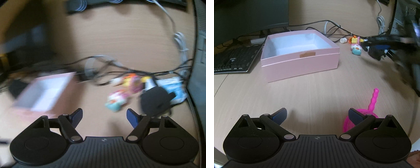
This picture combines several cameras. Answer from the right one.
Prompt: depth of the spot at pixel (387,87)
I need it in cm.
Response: approx. 24.2 centimetres

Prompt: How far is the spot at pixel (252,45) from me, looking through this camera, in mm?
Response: approx. 390 millimetres

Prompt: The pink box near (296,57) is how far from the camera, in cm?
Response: approx. 20.5 centimetres

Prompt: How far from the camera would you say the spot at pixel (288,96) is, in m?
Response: approx. 0.199 metres

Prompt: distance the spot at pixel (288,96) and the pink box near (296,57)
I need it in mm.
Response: approx. 87 millimetres

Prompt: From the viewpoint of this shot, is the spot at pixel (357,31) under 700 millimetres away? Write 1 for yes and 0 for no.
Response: 1

